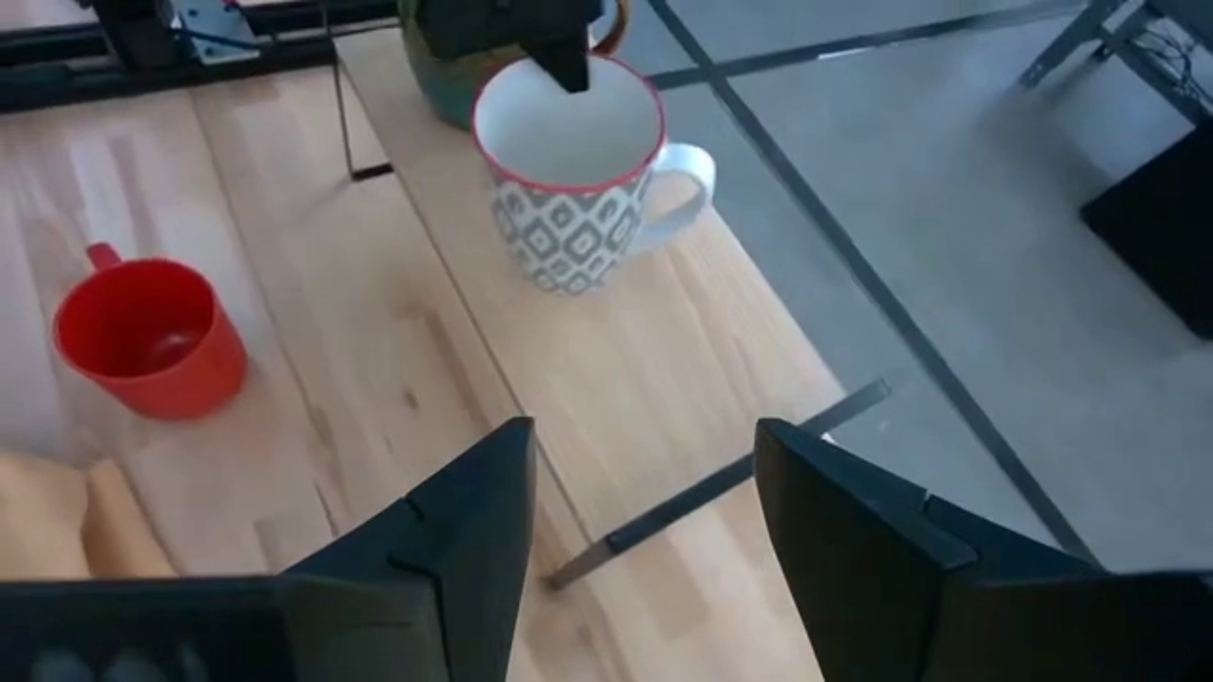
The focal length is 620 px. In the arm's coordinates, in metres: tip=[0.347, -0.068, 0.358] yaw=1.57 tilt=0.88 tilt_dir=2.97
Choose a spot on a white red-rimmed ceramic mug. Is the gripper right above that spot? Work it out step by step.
White red-rimmed ceramic mug: pixel (579, 150)
Spot straight below the gripper: (512, 616)
Error right in the image ≈ -0.001 m
Error up in the image ≈ 0.190 m
Image right, in the arm's axes = (cos(yaw), sin(yaw)) = (cos(1.57), sin(1.57)) = (0.001, 1.000)
Image up, in the arm's axes = (-sin(yaw), cos(yaw)) = (-1.000, 0.001)
Move = error right × image right + error up × image up = -0.001 × (0.001, 1.000) + 0.190 × (-1.000, 0.001) = (-0.190, -0.001) m
Target = tip + move = (0.347, -0.068) + (-0.190, -0.001) = (0.157, -0.069) m
Distance to move = √((-0.190)² + (-0.001)²) = 0.190 m
Lined up (within 0.02 m)? 0.190 ≥ 0.02, so no
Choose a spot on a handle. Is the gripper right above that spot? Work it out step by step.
Handle: pixel (685, 160)
Spot straight below the gripper: (512, 616)
Error right in the image ≈ 0.045 m
Error up in the image ≈ 0.171 m
Image right, in the arm's axes = (cos(yaw), sin(yaw)) = (cos(1.57), sin(1.57)) = (0.001, 1.000)
Image up, in the arm's axes = (-sin(yaw), cos(yaw)) = (-1.000, 0.001)
Move = error right × image right + error up × image up = 0.045 × (0.001, 1.000) + 0.171 × (-1.000, 0.001) = (-0.171, 0.045) m
Target = tip + move = (0.347, -0.068) + (-0.171, 0.045) = (0.176, -0.023) m
Distance to move = √((-0.171)² + 0.045²) = 0.177 m
Lined up (within 0.02 m)? 0.177 ≥ 0.02, so no
